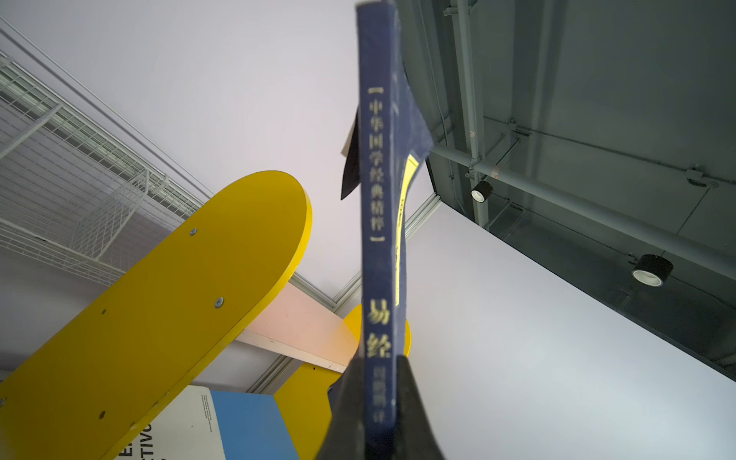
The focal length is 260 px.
[INFO] farther item, the spot at (595, 347) vs the spot at (186, 291): The spot at (595, 347).
[INFO] the spot at (392, 306) z distance from camera: 6 cm.
[INFO] the spot at (625, 416) depth (from camera): 56 cm.
[INFO] the spot at (87, 45) depth estimate: 33 cm.
[INFO] measured depth of the spot at (226, 179): 51 cm.
[INFO] the spot at (610, 314) observed depth: 66 cm.
[INFO] distance the spot at (186, 291) to the spot at (610, 314): 90 cm.
